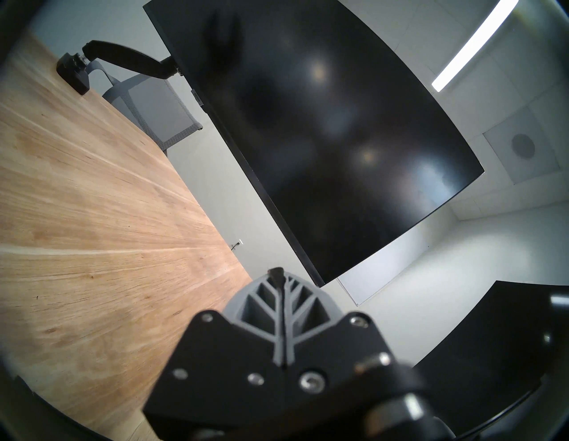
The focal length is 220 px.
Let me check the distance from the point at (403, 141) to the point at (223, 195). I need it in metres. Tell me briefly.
Around 2.56 m, point to point.
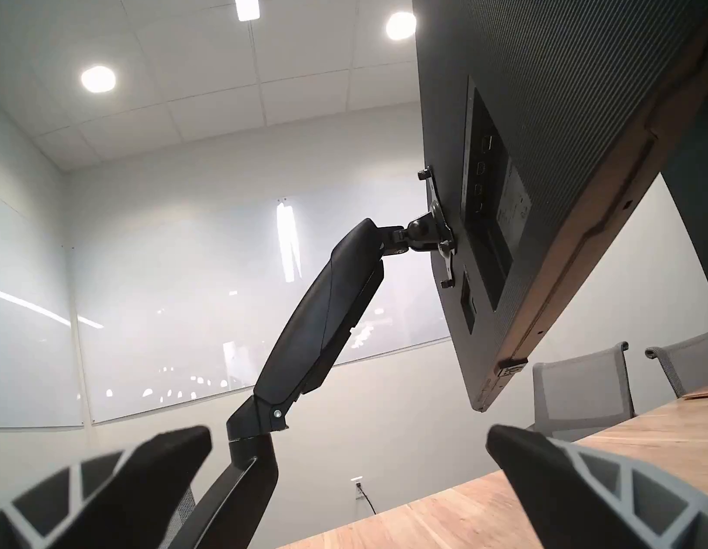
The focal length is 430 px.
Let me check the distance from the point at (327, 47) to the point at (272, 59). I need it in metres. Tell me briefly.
Around 0.34 m, point to point.
